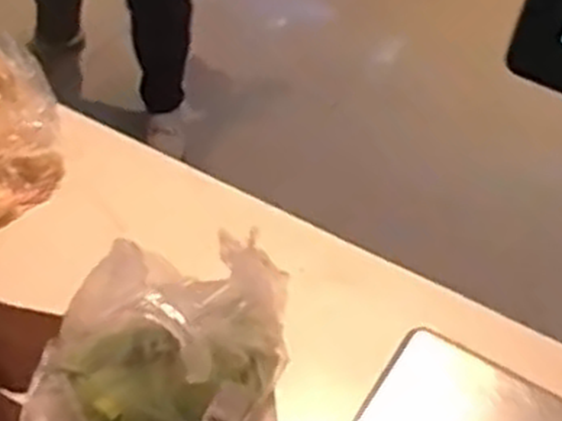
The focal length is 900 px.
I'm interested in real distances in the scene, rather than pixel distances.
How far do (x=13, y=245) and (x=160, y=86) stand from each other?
1245mm

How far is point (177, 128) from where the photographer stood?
2092 millimetres

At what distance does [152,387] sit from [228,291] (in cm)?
15.6

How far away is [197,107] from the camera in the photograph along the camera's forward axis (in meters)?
2.160

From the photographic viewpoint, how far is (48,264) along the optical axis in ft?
2.759

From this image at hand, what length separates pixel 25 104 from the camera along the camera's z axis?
0.838 meters

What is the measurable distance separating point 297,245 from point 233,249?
0.283m

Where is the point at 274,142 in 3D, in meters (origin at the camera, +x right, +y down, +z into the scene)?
(-0.016, -0.164, 2.160)

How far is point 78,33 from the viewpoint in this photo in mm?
2215

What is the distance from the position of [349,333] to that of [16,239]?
12.84 inches

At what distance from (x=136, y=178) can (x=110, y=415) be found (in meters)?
0.286

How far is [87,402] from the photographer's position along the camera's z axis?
26.49 inches

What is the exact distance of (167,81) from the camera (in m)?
2.031

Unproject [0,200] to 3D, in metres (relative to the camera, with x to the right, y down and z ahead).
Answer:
(-0.263, -0.010, 0.836)

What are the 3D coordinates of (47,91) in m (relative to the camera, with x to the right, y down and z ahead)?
(-0.234, -0.119, 0.892)

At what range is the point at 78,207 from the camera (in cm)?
87.1

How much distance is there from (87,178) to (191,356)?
37.7 centimetres

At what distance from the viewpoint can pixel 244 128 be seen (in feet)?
7.148
